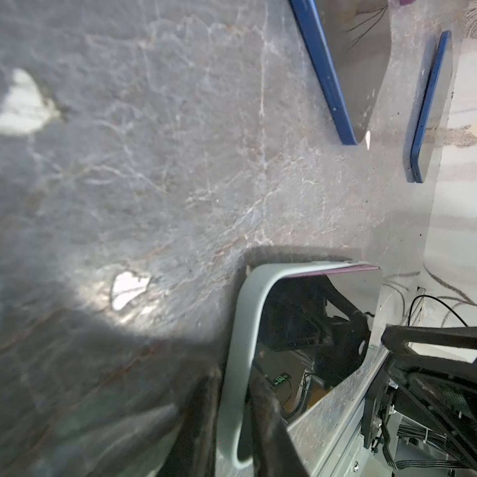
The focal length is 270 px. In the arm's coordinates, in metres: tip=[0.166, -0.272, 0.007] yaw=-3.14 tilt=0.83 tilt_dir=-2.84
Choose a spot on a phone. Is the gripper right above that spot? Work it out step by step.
Phone: at (305, 307)
Going straight down, the gripper lands at: (226, 389)
Offset right in the image ≈ 0.042 m
Offset up in the image ≈ 0.016 m
Image right, in the arm's axes = (cos(yaw), sin(yaw)) = (cos(-3.14), sin(-3.14)) = (-1.000, -0.002)
Image up, in the arm's axes = (-sin(yaw), cos(yaw)) = (0.002, -1.000)
Move = offset right × image right + offset up × image up = 0.042 × (-1.000, -0.002) + 0.016 × (0.002, -1.000) = (-0.042, -0.016) m
Goal = tip + move = (0.166, -0.272) + (-0.042, -0.016) = (0.124, -0.288) m
Distance to move = √((-0.042)² + (-0.016)²) = 0.045 m
Lined up (within 0.02 m)? 0.045 ≥ 0.02, so no
